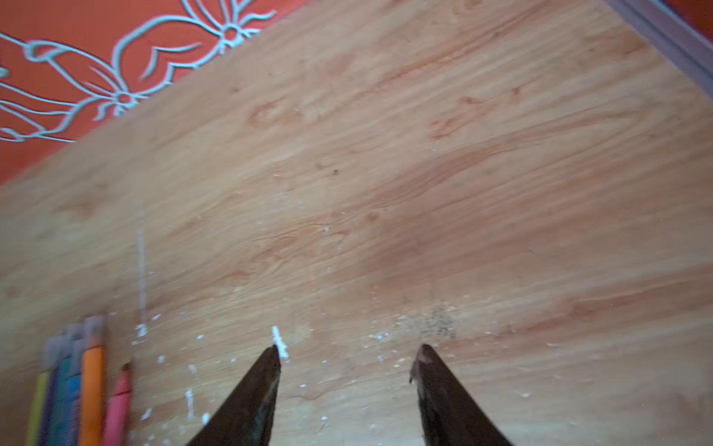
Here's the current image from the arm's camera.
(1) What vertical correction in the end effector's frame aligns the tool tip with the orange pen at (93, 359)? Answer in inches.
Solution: down 6.5 in
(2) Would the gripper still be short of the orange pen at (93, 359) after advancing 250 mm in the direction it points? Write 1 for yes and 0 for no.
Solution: 0
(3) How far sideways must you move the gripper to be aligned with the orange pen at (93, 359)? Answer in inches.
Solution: left 10.8 in
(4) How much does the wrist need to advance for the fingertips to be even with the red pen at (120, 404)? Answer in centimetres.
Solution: 8.6 cm
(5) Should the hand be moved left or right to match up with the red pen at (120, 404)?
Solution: left
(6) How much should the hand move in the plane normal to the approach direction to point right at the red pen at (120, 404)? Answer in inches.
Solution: left 9.0 in and down 7.4 in
